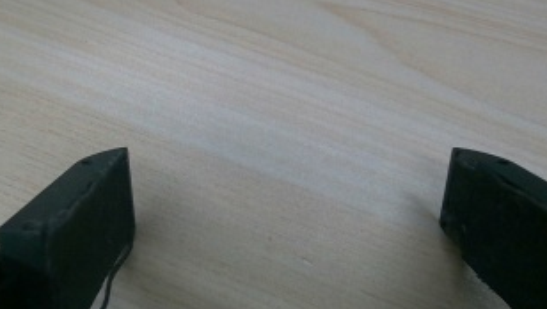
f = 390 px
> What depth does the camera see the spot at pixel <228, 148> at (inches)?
4.5
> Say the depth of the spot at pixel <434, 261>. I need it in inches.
4.0
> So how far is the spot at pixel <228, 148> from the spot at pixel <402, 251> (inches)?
2.2
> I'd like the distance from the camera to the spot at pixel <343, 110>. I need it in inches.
4.7
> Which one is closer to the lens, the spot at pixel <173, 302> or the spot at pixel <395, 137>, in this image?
spot at pixel <173, 302>
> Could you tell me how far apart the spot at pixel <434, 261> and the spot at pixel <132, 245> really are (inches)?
3.1
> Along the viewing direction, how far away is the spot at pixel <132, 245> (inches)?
3.9
